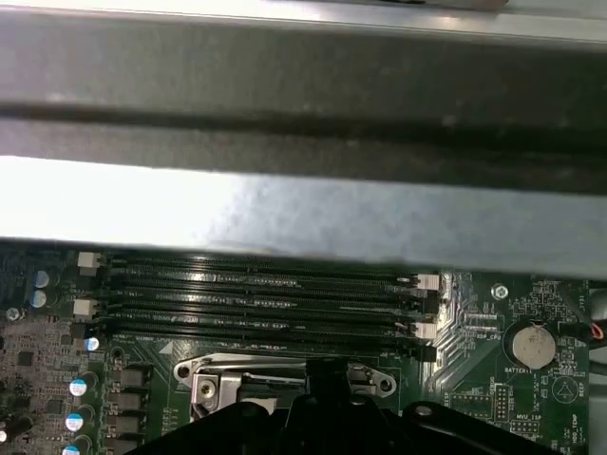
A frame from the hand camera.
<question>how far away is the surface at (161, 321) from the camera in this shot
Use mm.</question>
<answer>It's roughly 174 mm from the lens.</answer>
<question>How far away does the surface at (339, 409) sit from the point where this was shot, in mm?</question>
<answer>About 109 mm.</answer>
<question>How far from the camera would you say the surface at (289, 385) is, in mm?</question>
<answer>The camera is 169 mm from the surface at (289, 385).</answer>
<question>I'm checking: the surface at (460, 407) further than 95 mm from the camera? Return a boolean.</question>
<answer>true</answer>
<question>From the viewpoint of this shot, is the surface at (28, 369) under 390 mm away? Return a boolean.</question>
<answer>true</answer>
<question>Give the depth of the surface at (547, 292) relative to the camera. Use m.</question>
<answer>That's 0.178 m.</answer>
